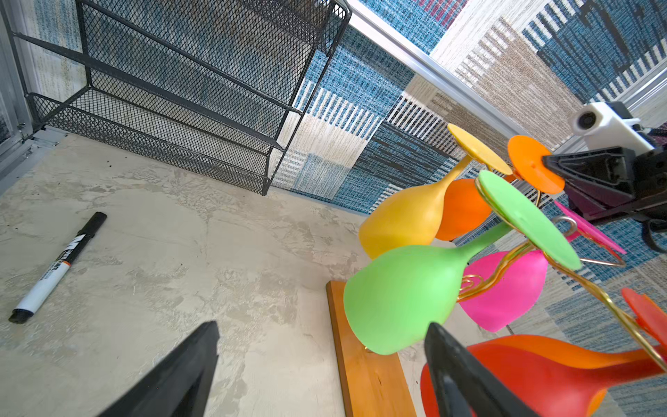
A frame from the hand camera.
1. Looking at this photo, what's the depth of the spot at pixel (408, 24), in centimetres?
42.8 cm
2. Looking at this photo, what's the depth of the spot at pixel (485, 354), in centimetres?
20.6 cm
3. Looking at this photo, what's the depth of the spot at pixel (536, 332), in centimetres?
66.9 cm
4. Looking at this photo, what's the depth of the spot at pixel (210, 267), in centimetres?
38.5 cm
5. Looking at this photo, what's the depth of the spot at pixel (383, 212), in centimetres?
29.8 cm
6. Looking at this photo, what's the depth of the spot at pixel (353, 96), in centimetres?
50.9 cm
